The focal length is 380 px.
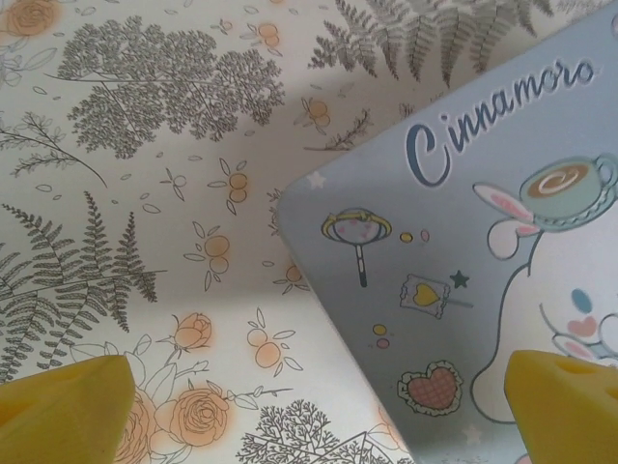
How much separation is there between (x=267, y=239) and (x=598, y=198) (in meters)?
0.141

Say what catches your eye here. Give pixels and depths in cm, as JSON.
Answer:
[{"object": "box", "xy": [463, 243], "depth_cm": 12.9}]

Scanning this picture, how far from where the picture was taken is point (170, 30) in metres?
0.224

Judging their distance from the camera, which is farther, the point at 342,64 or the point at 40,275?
the point at 342,64

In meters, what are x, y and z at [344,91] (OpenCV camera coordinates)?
(0.018, -0.082, 0.217)

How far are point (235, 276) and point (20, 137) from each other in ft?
0.475

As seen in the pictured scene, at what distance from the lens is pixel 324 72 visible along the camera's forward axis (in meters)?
0.220

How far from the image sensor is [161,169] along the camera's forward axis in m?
0.205

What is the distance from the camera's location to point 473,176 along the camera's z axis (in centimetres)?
12.8

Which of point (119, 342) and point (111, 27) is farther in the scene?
point (111, 27)

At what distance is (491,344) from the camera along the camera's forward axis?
124 mm

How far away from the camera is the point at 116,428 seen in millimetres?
88

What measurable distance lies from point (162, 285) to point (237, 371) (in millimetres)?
58

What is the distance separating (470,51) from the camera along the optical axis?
0.225 metres

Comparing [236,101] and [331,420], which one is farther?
[236,101]

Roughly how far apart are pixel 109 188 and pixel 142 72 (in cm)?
7.2

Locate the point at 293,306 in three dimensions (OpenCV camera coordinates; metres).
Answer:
(-0.010, 0.038, 0.191)

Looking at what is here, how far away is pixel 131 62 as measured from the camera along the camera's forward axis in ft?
0.717
